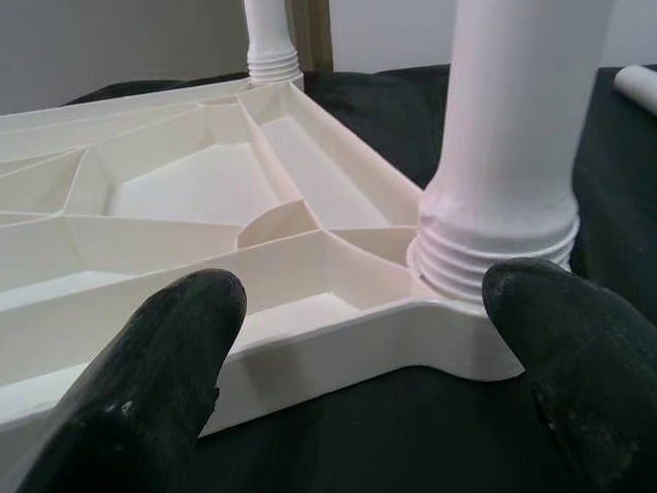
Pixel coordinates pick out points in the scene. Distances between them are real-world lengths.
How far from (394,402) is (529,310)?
0.08 metres

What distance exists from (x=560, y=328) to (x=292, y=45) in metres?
0.38

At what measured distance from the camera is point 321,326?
0.13 metres

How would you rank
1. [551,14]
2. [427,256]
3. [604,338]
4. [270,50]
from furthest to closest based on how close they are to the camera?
[270,50]
[427,256]
[551,14]
[604,338]

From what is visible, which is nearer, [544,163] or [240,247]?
[544,163]

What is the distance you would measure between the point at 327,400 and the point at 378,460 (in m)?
0.03

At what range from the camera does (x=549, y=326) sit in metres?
0.08

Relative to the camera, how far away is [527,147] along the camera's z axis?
10.9 cm

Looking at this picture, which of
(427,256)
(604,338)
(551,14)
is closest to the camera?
(604,338)

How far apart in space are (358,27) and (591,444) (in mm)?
568

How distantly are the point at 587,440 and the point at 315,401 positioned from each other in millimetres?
100

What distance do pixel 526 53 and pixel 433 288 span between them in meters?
0.07

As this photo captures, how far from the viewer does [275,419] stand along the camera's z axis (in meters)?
0.15

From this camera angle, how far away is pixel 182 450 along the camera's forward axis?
0.07 metres

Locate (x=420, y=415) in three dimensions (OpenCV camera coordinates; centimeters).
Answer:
(3.1, 5.8, 14.5)

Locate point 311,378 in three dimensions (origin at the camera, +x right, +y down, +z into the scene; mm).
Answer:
(-6, 45, 145)

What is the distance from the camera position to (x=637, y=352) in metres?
0.06

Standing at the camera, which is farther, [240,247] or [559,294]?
[240,247]

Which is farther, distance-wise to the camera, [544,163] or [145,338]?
[544,163]

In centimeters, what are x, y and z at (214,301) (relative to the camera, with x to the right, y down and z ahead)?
(-2.3, 1.1, 8.5)

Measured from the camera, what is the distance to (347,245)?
17.1 centimetres

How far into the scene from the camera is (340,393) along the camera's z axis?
154 millimetres

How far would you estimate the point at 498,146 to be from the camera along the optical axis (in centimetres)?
11.1
